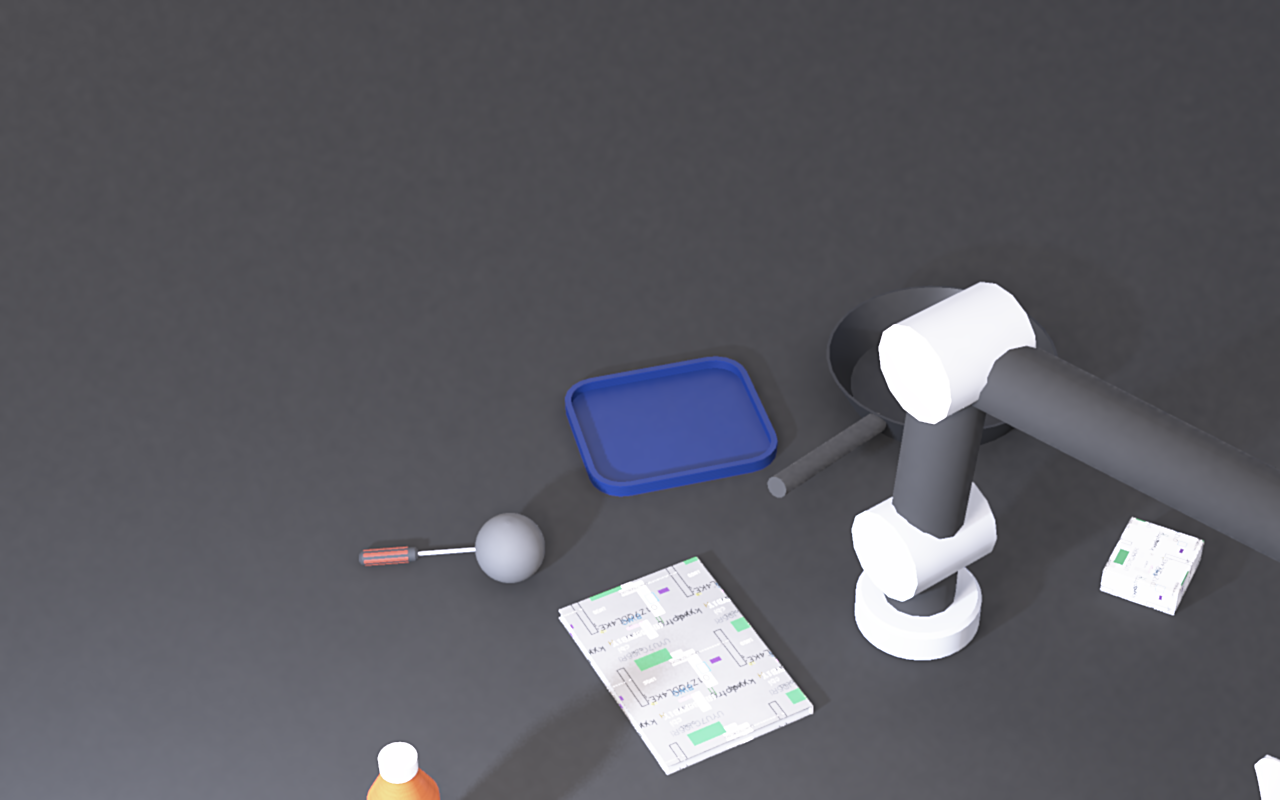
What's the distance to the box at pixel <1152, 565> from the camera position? 205 centimetres.
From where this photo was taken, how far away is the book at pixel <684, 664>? 199 centimetres.
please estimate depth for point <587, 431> 225 centimetres.
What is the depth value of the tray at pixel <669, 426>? 225 centimetres.
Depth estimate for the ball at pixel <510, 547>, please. 204 centimetres.
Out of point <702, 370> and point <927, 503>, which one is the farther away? Point <702, 370>.
